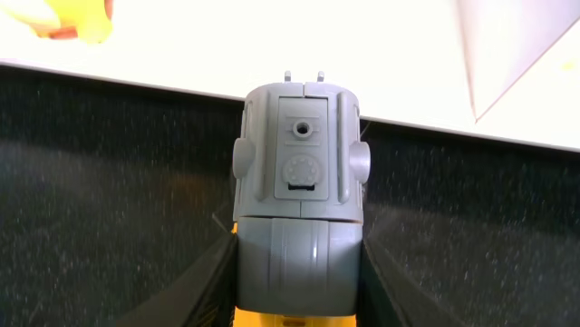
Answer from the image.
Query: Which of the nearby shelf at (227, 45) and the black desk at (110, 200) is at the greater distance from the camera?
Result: I'd go with the black desk.
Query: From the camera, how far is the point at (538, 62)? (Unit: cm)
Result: Estimated at 14.3 centimeters.
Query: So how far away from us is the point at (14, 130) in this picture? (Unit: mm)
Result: Roughly 296 millimeters from the viewpoint.
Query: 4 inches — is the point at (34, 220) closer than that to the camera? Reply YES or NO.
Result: NO
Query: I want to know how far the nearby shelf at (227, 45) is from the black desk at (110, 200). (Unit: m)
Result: My estimate is 0.170 meters.
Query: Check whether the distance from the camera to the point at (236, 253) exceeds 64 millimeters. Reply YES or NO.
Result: YES
